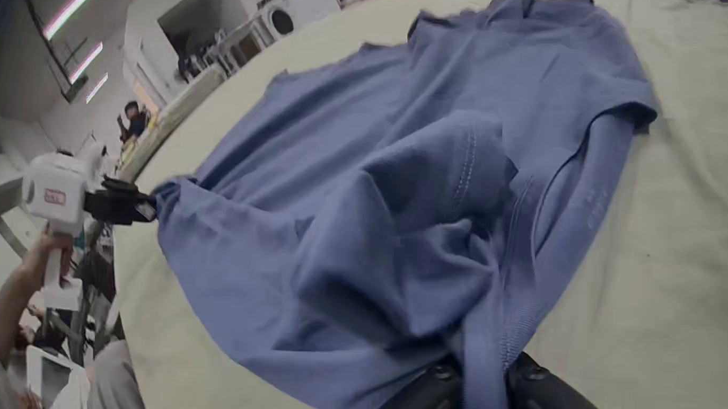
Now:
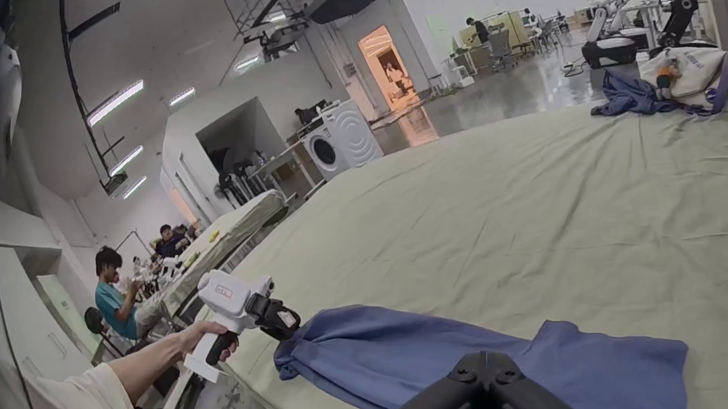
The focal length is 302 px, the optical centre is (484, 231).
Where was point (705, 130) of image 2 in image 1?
[726, 13]
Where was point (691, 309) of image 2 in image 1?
[674, 285]
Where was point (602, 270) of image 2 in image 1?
hidden
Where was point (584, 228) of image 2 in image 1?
[494, 76]
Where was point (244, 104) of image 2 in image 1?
out of view
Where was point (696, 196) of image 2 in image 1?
[708, 71]
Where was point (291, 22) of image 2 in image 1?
out of view
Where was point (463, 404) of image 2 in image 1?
on the gripper
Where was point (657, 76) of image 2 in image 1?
out of view
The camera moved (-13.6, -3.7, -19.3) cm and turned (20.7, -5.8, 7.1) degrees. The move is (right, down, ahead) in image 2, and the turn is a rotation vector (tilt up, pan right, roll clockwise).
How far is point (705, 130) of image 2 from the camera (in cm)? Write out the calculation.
Same point in image 1: (726, 13)
Lens distortion: too large to triangulate
Depth ≈ 55.4 cm
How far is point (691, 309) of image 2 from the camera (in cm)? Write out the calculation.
Same point in image 1: (674, 285)
Lens distortion: too large to triangulate
Depth ≈ 28.7 cm
